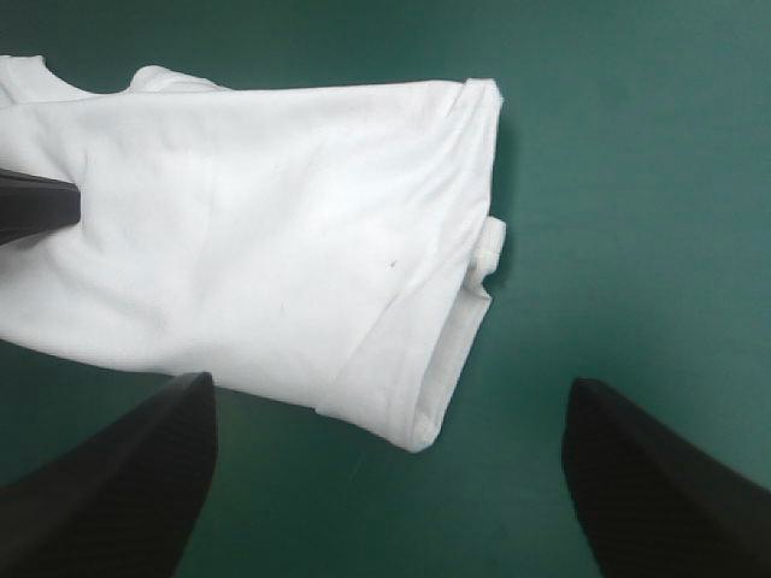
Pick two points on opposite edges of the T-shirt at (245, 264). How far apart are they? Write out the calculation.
Real size ≈ 15.8 cm
Opposite edges: (239, 389), (255, 90)
Size in pixels = √((255 - 239)² + (389 - 90)²) = 299 px
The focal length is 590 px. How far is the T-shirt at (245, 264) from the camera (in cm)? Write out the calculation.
Depth = focal length × real size / size in pixels = 590 × 15.8 / 299 = 31.2 cm
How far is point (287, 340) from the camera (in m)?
0.288
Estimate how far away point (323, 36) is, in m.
0.331
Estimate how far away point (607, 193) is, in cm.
26.7
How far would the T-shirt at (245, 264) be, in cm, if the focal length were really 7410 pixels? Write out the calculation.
Depth = focal length × real size / size in pixels = 7410 × 15.8 / 299 = 391.6 cm
